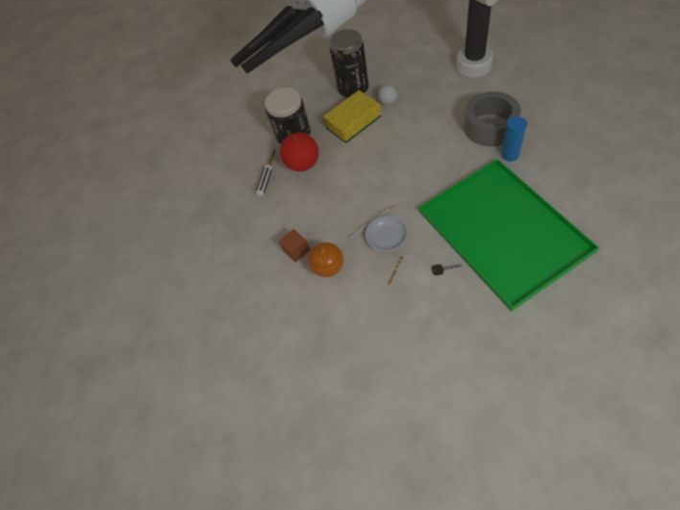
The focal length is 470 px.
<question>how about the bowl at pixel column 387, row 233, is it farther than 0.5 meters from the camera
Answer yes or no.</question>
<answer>Yes.</answer>
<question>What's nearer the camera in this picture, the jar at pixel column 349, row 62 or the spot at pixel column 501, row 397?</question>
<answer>The spot at pixel column 501, row 397, I think.</answer>
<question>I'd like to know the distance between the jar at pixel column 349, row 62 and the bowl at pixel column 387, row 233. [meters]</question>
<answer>~0.392 meters</answer>
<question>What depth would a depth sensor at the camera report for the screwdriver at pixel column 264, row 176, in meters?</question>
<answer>0.982 meters from the camera.</answer>
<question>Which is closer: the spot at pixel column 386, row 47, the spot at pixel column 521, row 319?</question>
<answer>The closer one is the spot at pixel column 521, row 319.</answer>
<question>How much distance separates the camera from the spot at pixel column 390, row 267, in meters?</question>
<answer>Looks like 0.853 meters.</answer>
